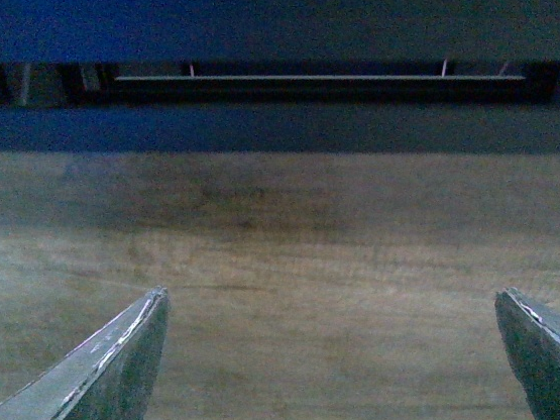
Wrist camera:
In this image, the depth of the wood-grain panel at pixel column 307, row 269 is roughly 10.4 inches.
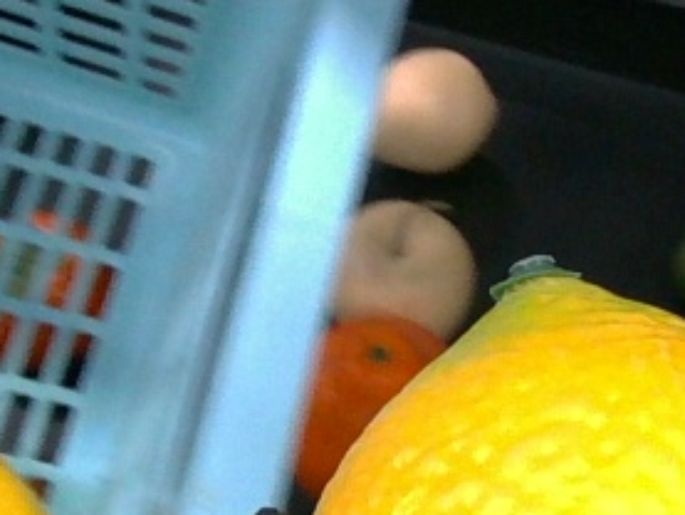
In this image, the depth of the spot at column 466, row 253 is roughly 21.6 inches.
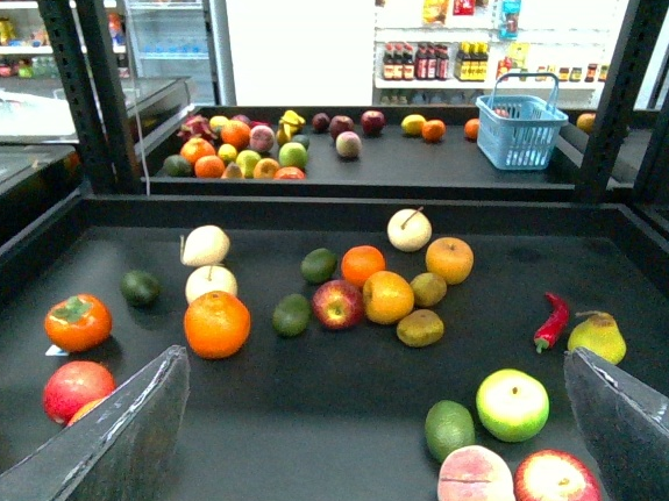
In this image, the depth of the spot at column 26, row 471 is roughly 2.6 inches.
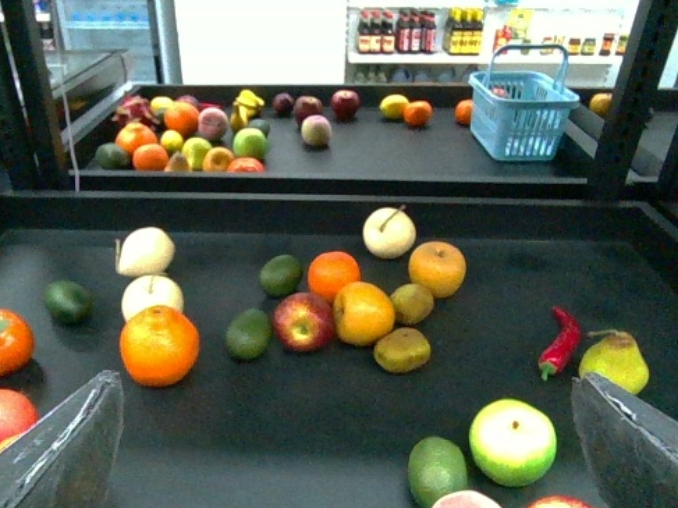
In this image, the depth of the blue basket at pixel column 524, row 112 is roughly 56.6 inches.
